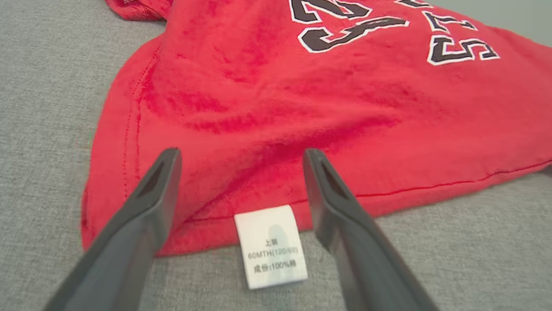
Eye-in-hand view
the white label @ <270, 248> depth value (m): 0.129
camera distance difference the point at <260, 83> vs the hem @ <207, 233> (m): 0.054
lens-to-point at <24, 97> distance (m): 0.149
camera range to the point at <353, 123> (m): 0.181
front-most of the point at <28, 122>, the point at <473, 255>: point at <28, 122>
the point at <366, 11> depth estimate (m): 0.258
